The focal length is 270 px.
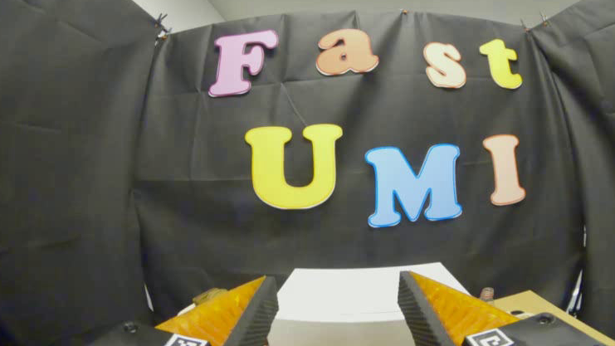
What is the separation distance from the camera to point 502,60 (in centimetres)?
90.4

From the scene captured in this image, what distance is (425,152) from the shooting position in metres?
0.899

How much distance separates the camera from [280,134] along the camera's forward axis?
0.948 meters

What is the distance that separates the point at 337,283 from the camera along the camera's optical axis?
0.622 m

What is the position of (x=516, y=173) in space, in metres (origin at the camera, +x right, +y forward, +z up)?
(0.829, 0.820, -0.014)

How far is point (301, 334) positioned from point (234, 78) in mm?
1022

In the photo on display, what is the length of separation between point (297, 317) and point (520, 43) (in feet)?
5.392

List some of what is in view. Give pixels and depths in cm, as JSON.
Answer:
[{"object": "white microwave oven", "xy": [349, 320], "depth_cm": 43.0}]

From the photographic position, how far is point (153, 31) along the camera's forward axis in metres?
0.991

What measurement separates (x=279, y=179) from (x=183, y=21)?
6.529ft

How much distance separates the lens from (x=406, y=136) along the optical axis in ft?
2.997

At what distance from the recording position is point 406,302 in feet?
0.400

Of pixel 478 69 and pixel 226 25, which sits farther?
pixel 226 25

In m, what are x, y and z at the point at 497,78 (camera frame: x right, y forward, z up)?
(0.853, 0.901, 0.479)

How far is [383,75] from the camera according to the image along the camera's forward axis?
0.951m

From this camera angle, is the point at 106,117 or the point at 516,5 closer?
the point at 106,117

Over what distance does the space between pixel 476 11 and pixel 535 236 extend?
8.693ft

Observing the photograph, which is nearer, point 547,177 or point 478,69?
point 547,177
